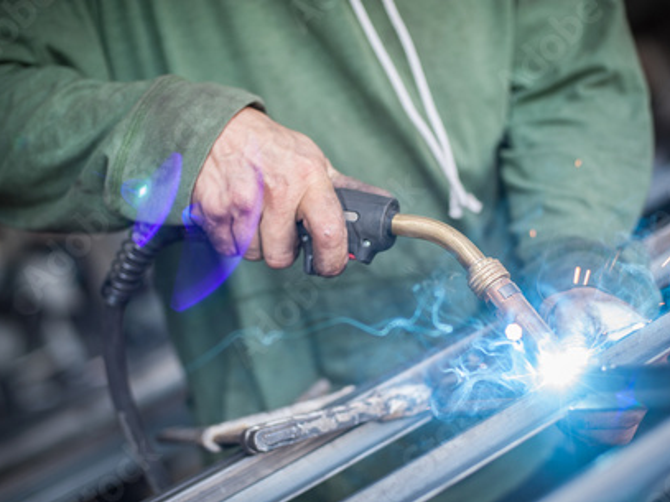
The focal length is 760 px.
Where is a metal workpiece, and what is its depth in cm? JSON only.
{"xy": [259, 476], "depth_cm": 54.0}
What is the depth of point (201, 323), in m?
0.794
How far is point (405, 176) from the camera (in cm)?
77.6
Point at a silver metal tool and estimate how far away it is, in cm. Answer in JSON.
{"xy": [338, 417], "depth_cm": 54.9}
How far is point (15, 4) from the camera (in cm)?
64.6
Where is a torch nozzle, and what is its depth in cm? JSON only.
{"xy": [479, 274], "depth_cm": 54.4}
